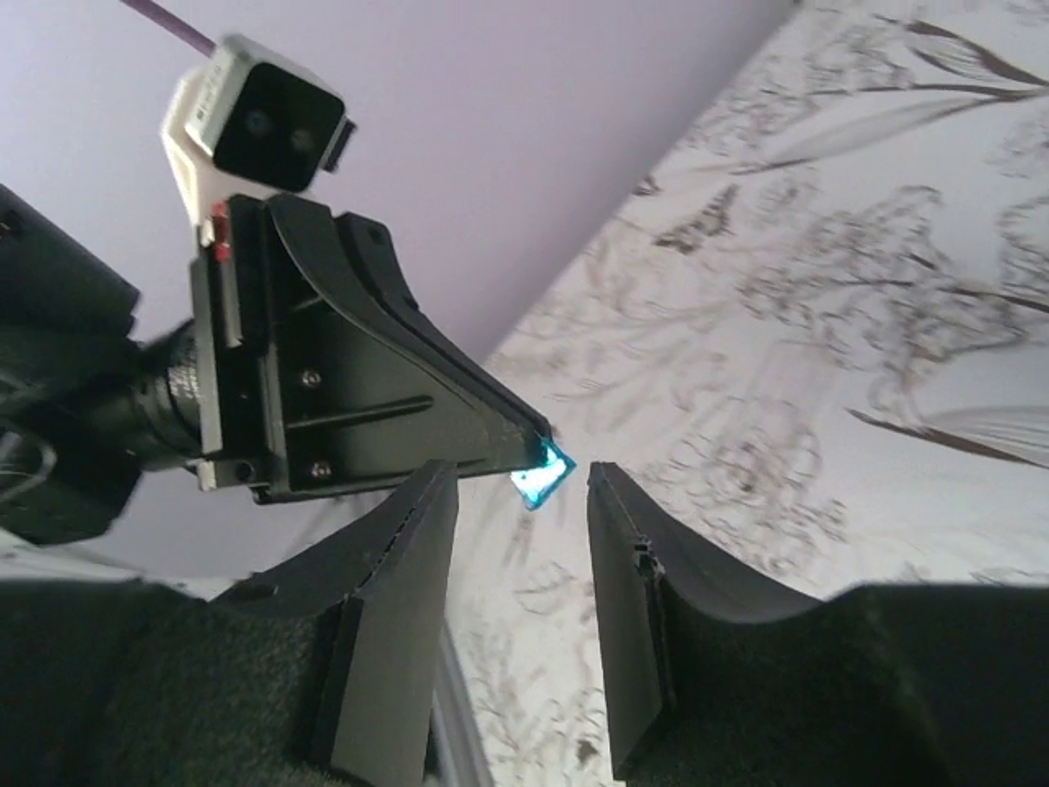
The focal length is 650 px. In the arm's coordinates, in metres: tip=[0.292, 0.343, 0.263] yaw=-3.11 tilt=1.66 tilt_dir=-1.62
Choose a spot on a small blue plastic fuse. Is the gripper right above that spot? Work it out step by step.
Small blue plastic fuse: at (536, 482)
Spot straight below the gripper: (899, 756)
Offset right in the picture ≈ -0.013 m
Offset up in the picture ≈ 0.020 m
Picture right, in the arm's axes = (cos(yaw), sin(yaw)) = (cos(-3.11), sin(-3.11)) = (-1.000, -0.032)
Picture up, in the arm's axes = (-sin(yaw), cos(yaw)) = (0.032, -1.000)
Move = offset right · picture right + offset up · picture up = -0.013 · (-1.000, -0.032) + 0.020 · (0.032, -1.000) = (0.014, -0.020) m
Target = tip + move = (0.292, 0.343) + (0.014, -0.020) = (0.306, 0.323) m
Distance to move = √(0.014² + (-0.020)²) = 0.024 m
Lined up (within 0.02 m)? 0.024 ≥ 0.02, so no
